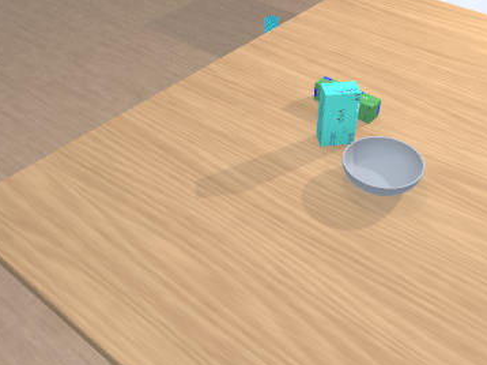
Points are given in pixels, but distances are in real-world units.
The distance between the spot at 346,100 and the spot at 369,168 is 109 millimetres.
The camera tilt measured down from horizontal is 42 deg.
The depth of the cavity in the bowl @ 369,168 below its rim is 29 millimetres.
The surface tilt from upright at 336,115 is 0 deg.
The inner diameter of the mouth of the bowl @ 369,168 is 115 millimetres.
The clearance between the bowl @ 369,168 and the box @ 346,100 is 31 millimetres.
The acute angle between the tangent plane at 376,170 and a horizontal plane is 0 deg.
